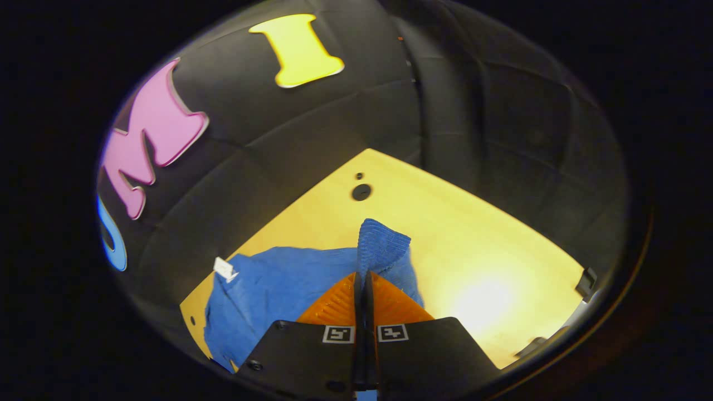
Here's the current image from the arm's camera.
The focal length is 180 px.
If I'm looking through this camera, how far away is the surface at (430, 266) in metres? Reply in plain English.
The distance between the lens and the surface at (430, 266) is 0.251m.
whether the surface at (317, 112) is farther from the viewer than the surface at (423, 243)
Yep.
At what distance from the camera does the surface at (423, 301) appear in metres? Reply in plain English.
The surface at (423, 301) lies at roughly 0.214m from the camera.
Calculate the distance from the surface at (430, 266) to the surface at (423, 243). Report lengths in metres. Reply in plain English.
The distance separating the surface at (430, 266) and the surface at (423, 243) is roughly 0.050m.
